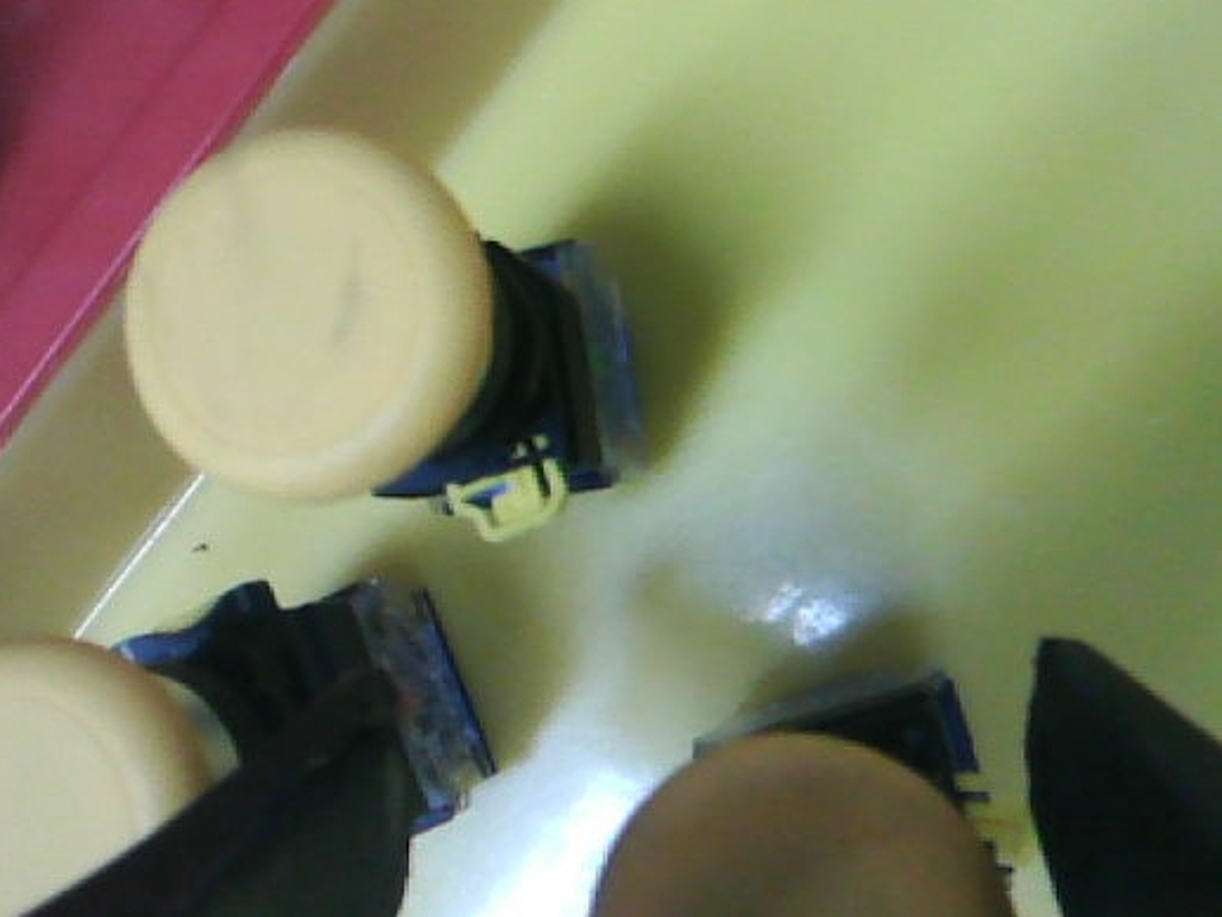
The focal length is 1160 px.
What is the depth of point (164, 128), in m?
0.169
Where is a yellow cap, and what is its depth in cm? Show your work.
Location: (310, 289)
Edges: (309, 131), (309, 497)
Apparent span = 497 - 131 = 366 px
True span ≈ 3.7 cm
Depth = focal length · true span / apparent span = 1160 · 3.7 / 366 = 11.7 cm
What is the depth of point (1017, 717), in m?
0.169
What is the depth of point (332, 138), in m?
0.118
